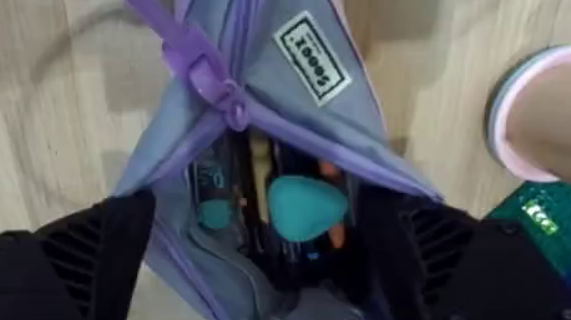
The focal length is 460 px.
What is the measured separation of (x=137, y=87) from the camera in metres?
0.24

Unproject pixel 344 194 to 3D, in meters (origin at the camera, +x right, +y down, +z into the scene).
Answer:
(0.031, 0.018, 0.242)

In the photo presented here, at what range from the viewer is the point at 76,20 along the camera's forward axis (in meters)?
0.23

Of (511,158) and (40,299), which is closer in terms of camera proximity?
(40,299)

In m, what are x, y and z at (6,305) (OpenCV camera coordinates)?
(-0.083, 0.044, 0.130)

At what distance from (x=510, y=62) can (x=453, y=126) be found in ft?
0.15

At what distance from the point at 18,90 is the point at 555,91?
0.28 metres

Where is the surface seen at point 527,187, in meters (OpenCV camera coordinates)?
(0.153, 0.018, 0.301)

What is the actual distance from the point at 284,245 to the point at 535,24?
0.609 feet

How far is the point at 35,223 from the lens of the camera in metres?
0.27

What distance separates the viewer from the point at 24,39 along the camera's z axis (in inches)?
8.94

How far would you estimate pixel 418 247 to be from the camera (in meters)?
0.17

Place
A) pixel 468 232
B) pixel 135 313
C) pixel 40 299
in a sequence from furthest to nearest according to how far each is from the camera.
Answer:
pixel 135 313
pixel 468 232
pixel 40 299

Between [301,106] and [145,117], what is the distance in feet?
0.35

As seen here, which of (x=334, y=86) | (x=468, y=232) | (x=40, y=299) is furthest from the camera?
(x=334, y=86)

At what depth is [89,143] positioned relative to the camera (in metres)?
0.25

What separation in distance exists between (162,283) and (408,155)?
177 mm

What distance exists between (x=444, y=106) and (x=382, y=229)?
0.12 meters

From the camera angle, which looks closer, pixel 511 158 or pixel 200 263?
pixel 200 263

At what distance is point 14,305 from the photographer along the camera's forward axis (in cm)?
13.0

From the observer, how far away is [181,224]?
20.5 cm

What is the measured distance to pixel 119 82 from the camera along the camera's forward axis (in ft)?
0.79
